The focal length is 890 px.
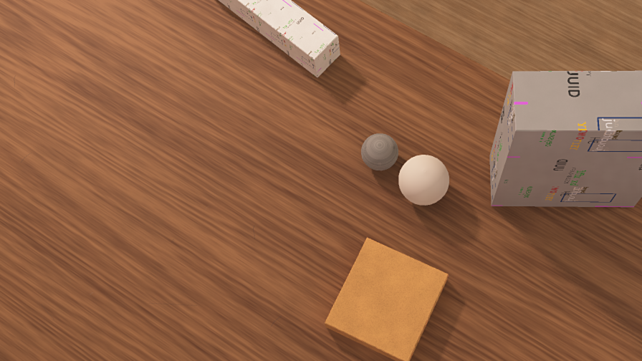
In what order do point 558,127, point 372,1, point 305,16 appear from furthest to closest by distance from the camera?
point 372,1
point 305,16
point 558,127

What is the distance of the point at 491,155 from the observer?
40.15 inches

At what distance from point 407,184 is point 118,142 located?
35.6cm

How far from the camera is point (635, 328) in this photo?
0.96 m

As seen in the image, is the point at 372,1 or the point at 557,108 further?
the point at 372,1

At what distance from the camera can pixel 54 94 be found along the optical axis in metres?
1.11

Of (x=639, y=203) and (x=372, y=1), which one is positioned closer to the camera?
(x=639, y=203)

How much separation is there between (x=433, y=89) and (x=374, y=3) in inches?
20.27

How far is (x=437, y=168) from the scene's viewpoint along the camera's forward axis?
0.98 meters

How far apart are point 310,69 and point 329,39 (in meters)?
0.05

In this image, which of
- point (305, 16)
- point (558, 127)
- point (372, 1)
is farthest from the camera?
point (372, 1)

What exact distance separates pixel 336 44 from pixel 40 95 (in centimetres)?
37.4

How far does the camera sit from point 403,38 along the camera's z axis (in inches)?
43.30

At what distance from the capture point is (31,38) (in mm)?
1139

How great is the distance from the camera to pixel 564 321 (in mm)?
964

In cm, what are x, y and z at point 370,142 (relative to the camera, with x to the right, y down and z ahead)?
(5.6, -4.3, 101.1)

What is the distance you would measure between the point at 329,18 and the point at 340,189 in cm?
22.8

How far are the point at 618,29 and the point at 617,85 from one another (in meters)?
0.41

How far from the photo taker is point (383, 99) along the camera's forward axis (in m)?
1.07

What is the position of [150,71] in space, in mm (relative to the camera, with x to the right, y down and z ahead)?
(-212, -135, 1110)

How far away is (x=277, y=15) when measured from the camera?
1.07m

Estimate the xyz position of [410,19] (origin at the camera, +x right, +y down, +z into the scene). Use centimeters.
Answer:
(15.3, -27.4, 151.8)
